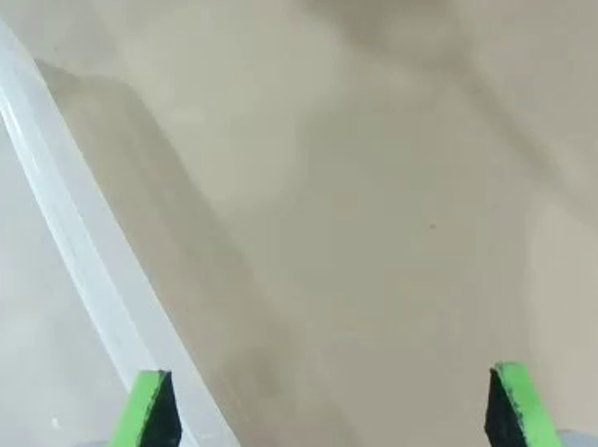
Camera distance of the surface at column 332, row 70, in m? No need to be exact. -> 0.28
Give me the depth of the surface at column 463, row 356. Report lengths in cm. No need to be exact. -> 25
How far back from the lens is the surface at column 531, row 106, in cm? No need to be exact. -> 26
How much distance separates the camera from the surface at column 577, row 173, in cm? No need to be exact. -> 25
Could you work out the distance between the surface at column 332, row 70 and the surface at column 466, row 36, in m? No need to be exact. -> 0.07
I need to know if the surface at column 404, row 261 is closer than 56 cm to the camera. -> Yes.
